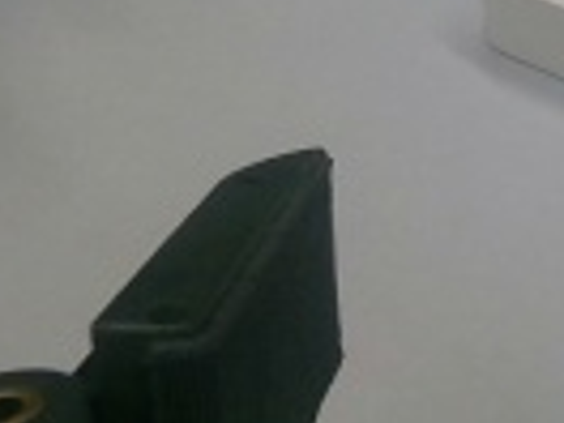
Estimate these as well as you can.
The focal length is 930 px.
> Which of these is closer to the viewer: the spot at (386,198) or the spot at (215,279)?
1. the spot at (386,198)
2. the spot at (215,279)
2. the spot at (215,279)
> Say which is nearer to the lens: the spot at (437,301) or the spot at (14,6).
1. the spot at (14,6)
2. the spot at (437,301)
2. the spot at (437,301)
> distance from camera to the spot at (480,117)?
1. 133.5 centimetres
2. 63.5 centimetres
3. 30.2 centimetres
3. 30.2 centimetres
> The spot at (232,53) or the spot at (450,198): which one is nearer the camera?
1. the spot at (232,53)
2. the spot at (450,198)
2. the spot at (450,198)
> How much is the distance from the spot at (386,198) to the spot at (437,301)?
1. 4.2 centimetres
2. 19.9 centimetres
3. 9.2 centimetres
4. 1.9 centimetres
1. 4.2 centimetres
